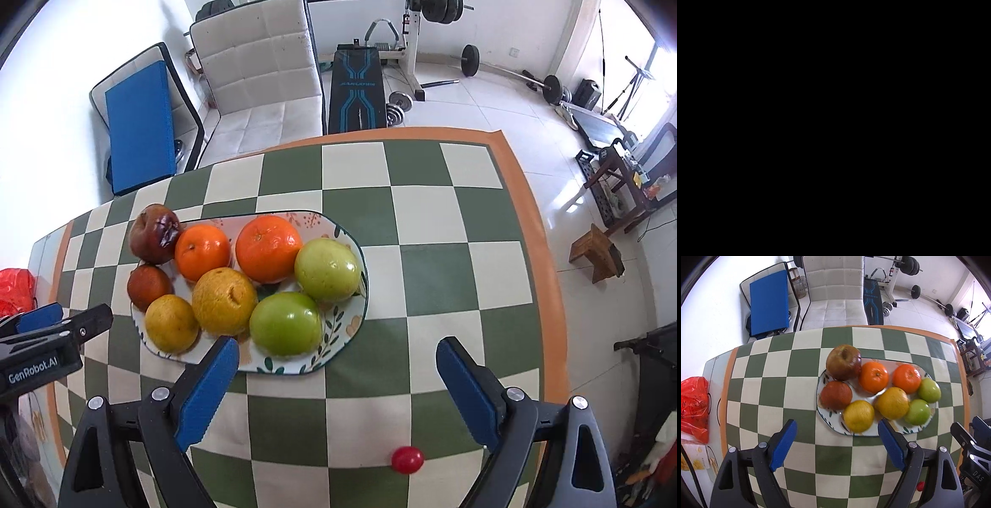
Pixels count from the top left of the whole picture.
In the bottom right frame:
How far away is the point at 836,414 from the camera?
9.33 inches

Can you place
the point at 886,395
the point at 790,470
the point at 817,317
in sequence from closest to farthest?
1. the point at 886,395
2. the point at 790,470
3. the point at 817,317

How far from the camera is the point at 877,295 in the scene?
1051 mm

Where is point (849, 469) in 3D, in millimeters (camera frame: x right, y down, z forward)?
(29, 180, 219)

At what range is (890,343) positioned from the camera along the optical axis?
28.1cm

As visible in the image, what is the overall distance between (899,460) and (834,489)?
24.1 centimetres

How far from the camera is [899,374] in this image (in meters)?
0.212

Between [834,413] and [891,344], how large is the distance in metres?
0.229

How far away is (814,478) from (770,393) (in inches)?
9.33

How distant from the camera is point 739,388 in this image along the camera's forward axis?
0.277 metres

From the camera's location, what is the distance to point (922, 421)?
0.611 feet

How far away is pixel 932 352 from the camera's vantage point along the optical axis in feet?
0.888

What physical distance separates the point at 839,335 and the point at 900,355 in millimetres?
168

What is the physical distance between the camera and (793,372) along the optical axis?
0.276m

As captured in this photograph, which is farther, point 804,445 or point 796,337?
point 796,337

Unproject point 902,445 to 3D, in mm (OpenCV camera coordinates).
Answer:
(51, 44, 74)

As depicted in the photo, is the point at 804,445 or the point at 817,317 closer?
the point at 804,445
